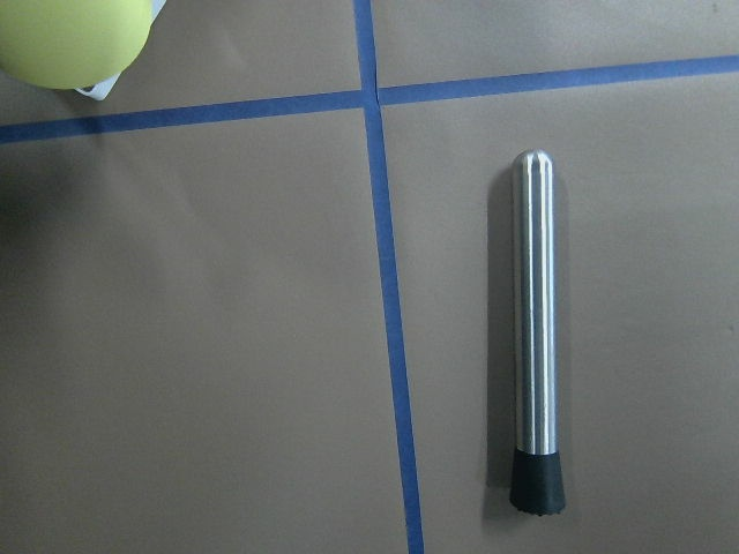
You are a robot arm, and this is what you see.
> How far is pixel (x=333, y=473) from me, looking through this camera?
33.1 cm
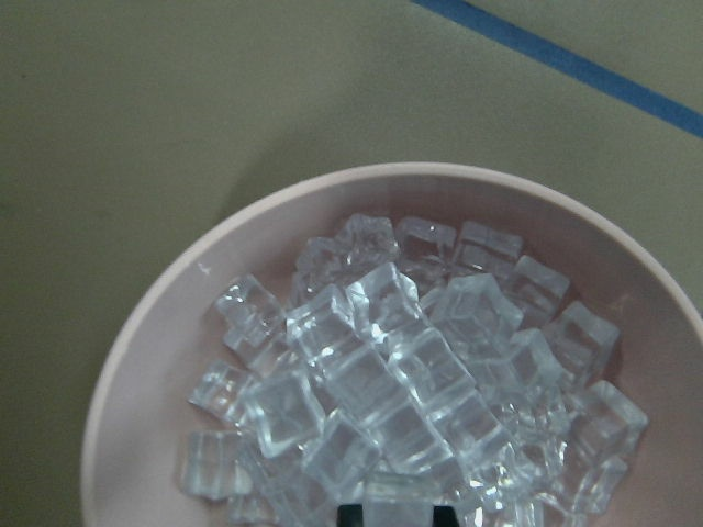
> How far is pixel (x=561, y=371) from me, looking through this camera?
19.0 cm
